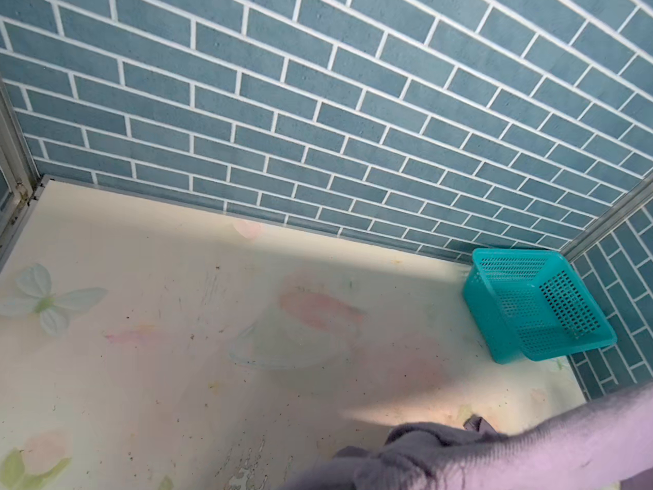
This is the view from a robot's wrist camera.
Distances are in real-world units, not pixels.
pixel (x=72, y=138) to pixel (x=29, y=185) dist - 0.104 m
pixel (x=165, y=123) vs pixel (x=36, y=467) farther - Pixel (x=165, y=123)
pixel (x=299, y=22) depth (from camera) - 0.497 m
closer to camera (pixel (x=29, y=185) vs pixel (x=350, y=77)) - Pixel (x=350, y=77)
camera depth of pixel (x=72, y=138) - 0.621 m
camera range to pixel (x=111, y=270) - 0.581 m
